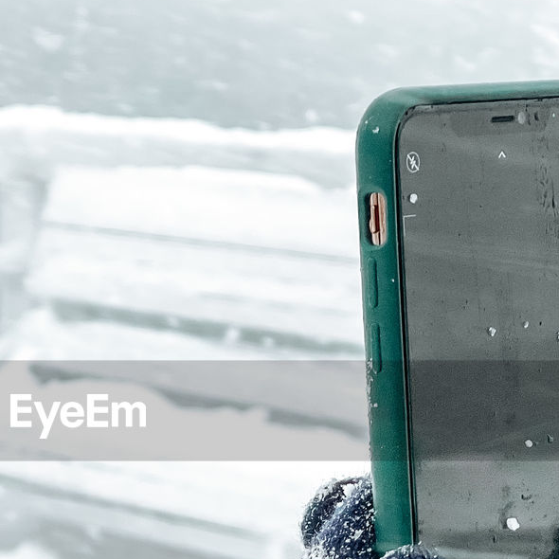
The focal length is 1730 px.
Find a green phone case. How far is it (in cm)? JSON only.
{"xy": [389, 288], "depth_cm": 35.5}
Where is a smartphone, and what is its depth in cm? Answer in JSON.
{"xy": [497, 372], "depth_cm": 36.7}
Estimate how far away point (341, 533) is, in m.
0.361
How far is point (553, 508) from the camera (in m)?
0.375
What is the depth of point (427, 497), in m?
0.358
